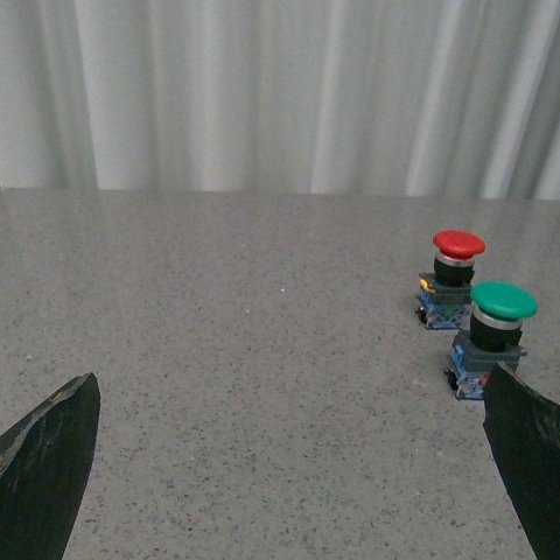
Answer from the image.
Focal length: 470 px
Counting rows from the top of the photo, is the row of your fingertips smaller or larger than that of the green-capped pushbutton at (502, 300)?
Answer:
larger
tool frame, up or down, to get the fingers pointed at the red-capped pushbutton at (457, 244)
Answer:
down
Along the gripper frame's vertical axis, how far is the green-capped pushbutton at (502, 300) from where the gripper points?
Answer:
down 78 mm
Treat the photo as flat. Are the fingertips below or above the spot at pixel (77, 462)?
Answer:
above
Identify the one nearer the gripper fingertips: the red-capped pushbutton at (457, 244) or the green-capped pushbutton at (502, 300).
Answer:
the green-capped pushbutton
